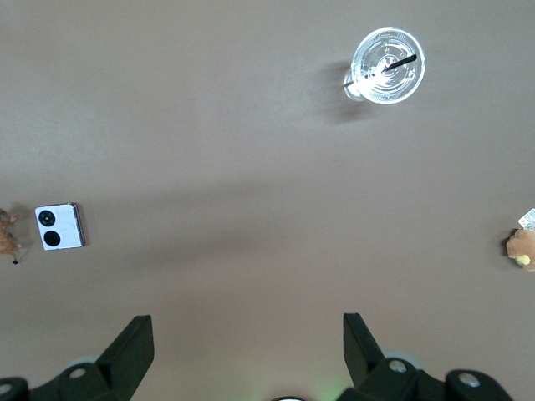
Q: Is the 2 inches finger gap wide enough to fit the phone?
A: no
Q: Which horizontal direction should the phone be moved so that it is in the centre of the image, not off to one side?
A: right
